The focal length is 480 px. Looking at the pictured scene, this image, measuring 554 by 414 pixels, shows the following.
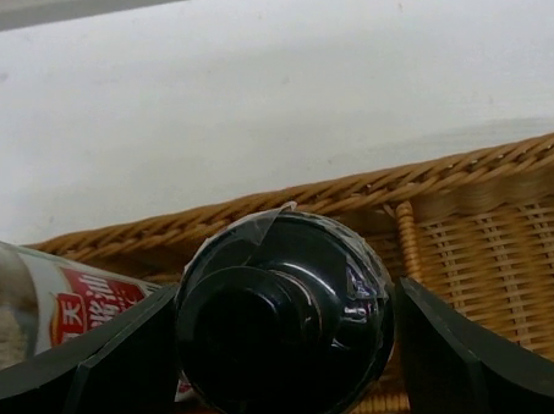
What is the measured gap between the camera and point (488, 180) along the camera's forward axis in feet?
0.716

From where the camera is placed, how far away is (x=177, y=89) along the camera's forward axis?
1.180 feet

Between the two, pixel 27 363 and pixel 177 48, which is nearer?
pixel 27 363

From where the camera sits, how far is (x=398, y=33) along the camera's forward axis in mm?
321

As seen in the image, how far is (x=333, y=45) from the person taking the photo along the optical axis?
1.092 feet

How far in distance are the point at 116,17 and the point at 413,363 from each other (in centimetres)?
37.6

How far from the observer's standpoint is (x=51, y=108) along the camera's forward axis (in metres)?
0.390

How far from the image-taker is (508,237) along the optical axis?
25.4 centimetres

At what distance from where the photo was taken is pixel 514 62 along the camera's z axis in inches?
11.47

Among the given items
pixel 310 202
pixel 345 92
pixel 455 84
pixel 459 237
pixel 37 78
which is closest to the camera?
pixel 310 202

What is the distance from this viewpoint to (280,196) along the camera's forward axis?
0.794 ft

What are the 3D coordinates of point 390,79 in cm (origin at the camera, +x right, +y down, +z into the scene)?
(7.4, -8.3, 31.2)

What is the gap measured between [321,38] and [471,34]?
10.0 centimetres

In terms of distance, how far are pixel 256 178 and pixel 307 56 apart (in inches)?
3.69

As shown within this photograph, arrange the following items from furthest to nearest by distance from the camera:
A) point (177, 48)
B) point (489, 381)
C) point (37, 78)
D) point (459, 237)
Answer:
point (37, 78), point (177, 48), point (459, 237), point (489, 381)

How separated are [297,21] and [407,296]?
272mm

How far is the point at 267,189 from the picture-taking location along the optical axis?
12.37 inches

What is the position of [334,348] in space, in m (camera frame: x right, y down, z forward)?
(0.014, 0.034, 0.112)

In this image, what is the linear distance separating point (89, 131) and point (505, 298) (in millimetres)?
309

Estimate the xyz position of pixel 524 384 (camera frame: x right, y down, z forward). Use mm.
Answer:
(35, 25, 65)

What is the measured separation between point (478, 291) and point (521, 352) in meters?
0.177

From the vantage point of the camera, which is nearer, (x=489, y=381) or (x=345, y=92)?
(x=489, y=381)

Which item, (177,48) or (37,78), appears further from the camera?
(37,78)
